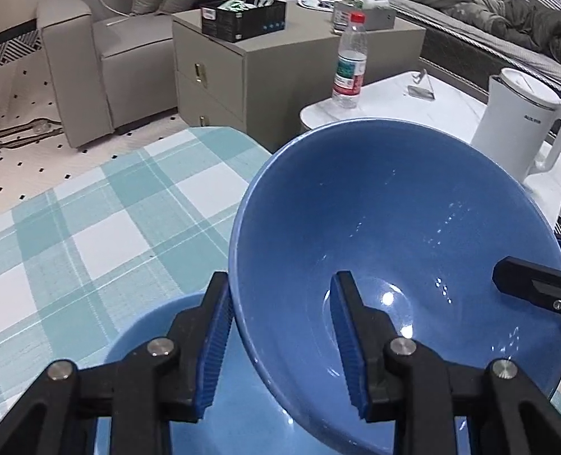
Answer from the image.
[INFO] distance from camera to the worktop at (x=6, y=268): 318 millimeters
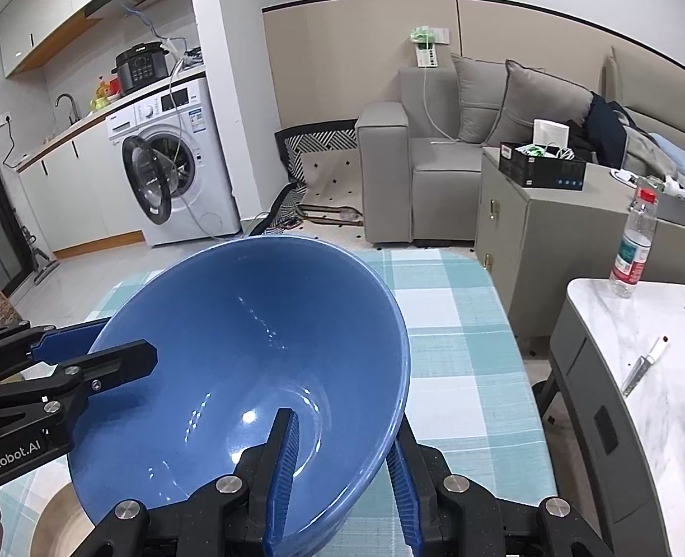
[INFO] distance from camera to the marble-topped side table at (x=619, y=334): 455 millimeters
